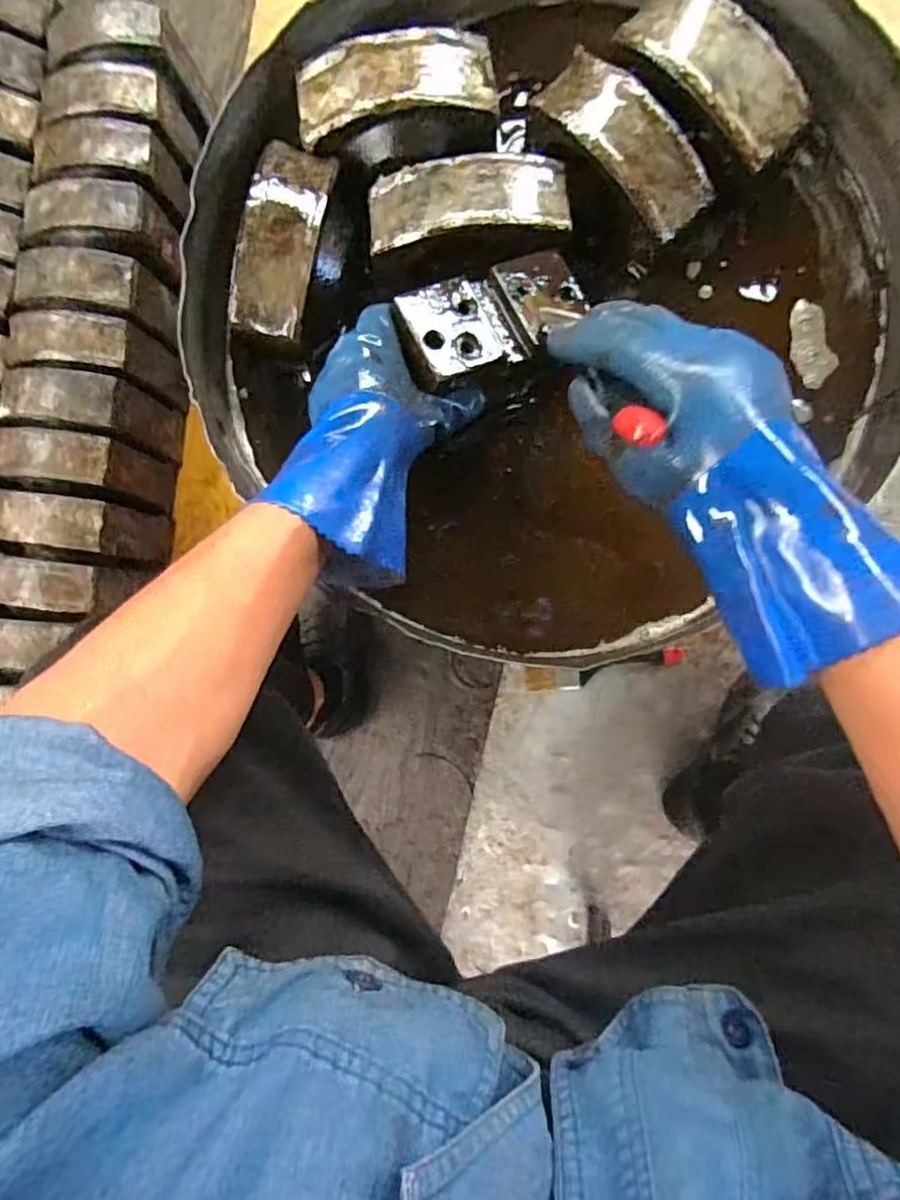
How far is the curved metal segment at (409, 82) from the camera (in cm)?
47.8
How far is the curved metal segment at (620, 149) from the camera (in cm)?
46.5
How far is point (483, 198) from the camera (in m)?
0.458
